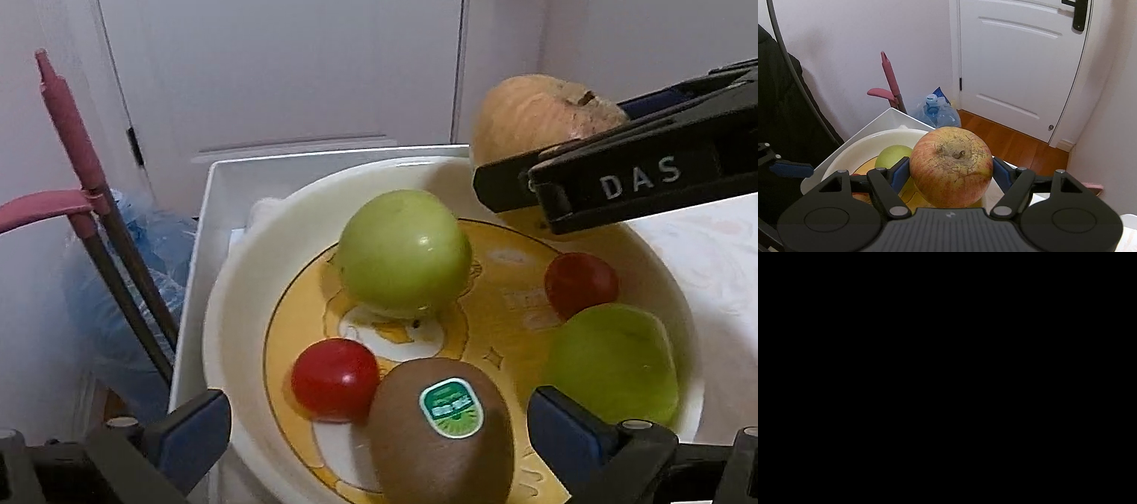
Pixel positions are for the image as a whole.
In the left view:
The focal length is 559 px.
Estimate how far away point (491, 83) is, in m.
1.22
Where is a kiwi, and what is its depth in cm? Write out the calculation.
Pixel: (442, 458)
Opposite edges: (371, 460), (514, 437)
Apparent span = sqrt((514 - 371)^2 + (460 - 437)^2) = 145 px
Real span: about 4.7 cm
Distance from the camera = focal length * real span / apparent span = 559 * 4.7 / 145 = 18.1 cm
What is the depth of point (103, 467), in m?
0.08
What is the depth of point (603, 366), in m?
0.18
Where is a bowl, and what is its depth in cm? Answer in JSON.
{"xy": [238, 322], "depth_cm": 22.1}
